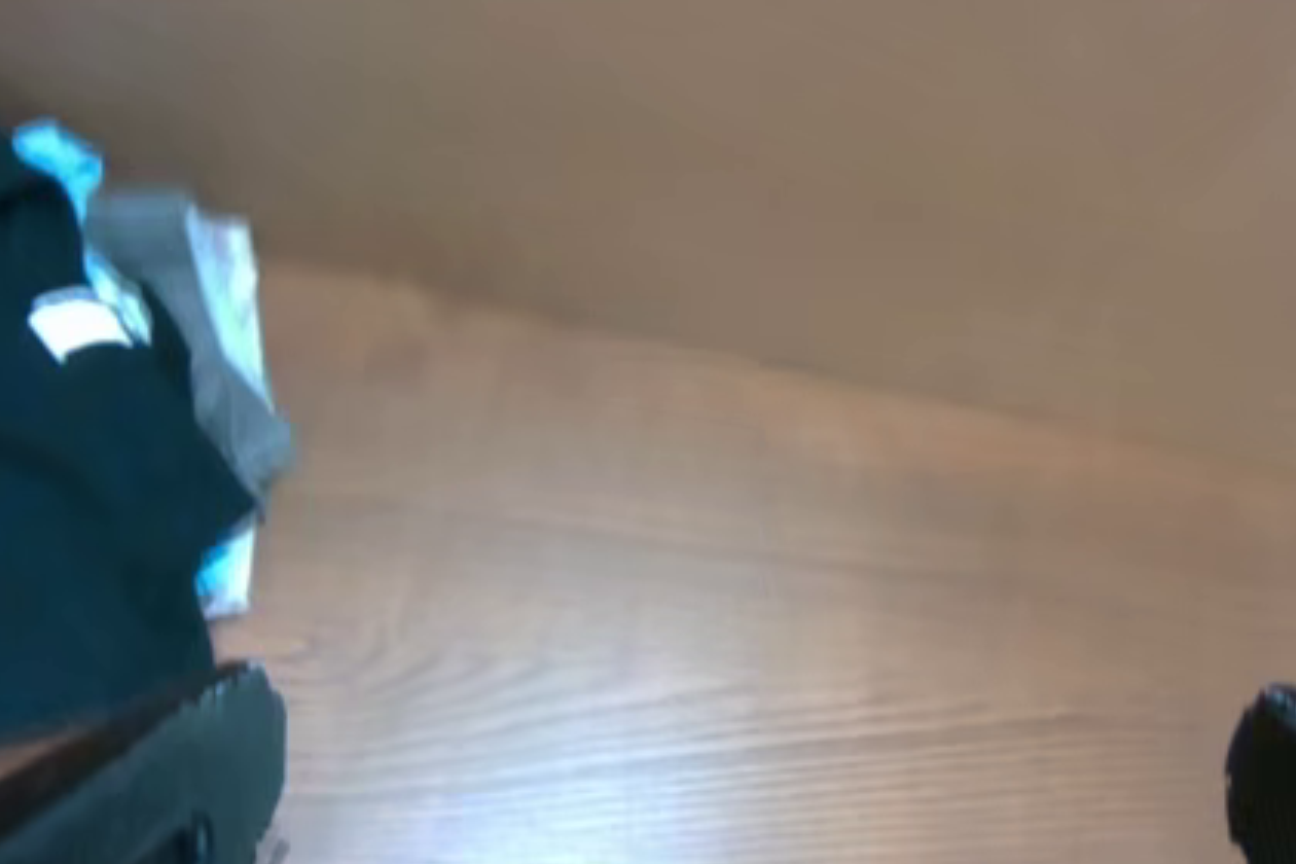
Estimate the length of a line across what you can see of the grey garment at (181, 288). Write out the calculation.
True size: about 16.6 cm
Edge pixels: (124, 194), (288, 463)
Apparent size = sqrt((288 - 124)^2 + (463 - 194)^2) = 315 px
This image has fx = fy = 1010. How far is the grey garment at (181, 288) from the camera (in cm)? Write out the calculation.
Depth = focal length * true size / apparent size = 1010 * 16.6 / 315 = 53.2 cm
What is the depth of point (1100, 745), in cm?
71.7
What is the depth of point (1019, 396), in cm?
84.6
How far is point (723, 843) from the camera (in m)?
0.581
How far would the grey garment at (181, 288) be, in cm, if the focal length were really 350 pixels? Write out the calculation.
Depth = focal length * true size / apparent size = 350 * 16.6 / 315 = 18.4 cm
